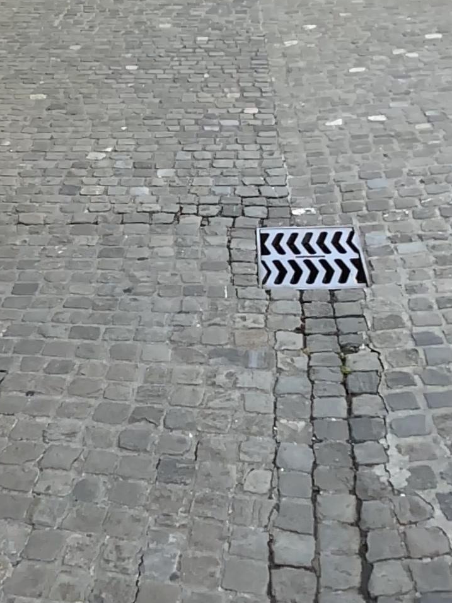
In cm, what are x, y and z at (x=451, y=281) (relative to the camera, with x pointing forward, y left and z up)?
(337, -75, 7)

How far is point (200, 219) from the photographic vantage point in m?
3.89

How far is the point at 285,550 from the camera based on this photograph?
2.26 m

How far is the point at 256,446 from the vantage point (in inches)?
102

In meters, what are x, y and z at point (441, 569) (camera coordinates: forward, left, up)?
(2.18, -0.46, -0.57)

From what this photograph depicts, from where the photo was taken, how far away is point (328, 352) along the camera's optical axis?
300 centimetres

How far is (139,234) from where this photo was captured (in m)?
3.78

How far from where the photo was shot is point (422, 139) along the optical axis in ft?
15.0

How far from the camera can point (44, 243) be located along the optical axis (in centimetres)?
371

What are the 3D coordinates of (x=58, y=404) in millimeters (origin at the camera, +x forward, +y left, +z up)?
(2769, 464, -284)

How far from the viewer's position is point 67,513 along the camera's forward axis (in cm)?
236

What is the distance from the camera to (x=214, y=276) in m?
3.47
